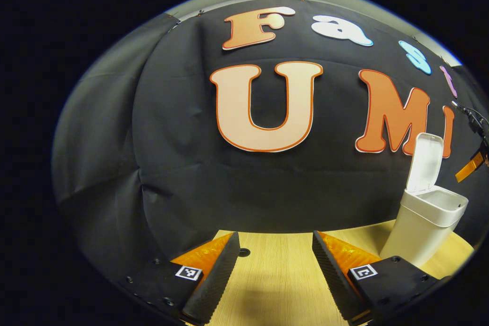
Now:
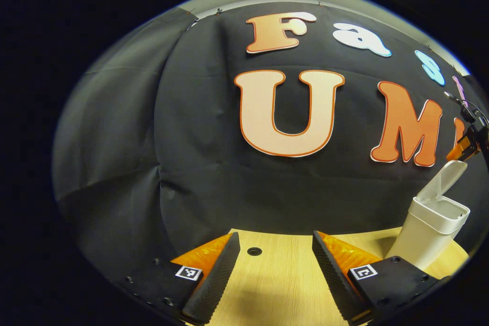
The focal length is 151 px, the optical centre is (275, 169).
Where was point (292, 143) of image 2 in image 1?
[271, 138]
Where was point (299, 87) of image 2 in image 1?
[275, 79]
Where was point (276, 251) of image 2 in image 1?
[265, 251]
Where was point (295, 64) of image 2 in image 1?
[272, 58]
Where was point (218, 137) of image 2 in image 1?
[196, 136]
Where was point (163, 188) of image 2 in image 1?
[146, 191]
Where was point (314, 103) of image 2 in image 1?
[291, 95]
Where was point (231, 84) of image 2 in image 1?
[207, 82]
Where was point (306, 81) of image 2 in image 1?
[282, 73]
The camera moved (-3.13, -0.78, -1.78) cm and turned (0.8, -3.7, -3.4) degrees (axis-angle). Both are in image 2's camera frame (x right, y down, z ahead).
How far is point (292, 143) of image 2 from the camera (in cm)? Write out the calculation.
In image 1: (271, 138)
Lens distortion: small
Without the rotation = (271, 138) rotated by (-0.8, 3.7, 3.4) degrees = (283, 140)
Parallax in x = 283 − 292 = -9 px, too small to triangulate
Estimated depth ≈ 46.6 cm
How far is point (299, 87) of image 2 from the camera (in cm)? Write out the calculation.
In image 1: (275, 79)
Lens distortion: too large to triangulate
Estimated depth ≈ 40.2 cm
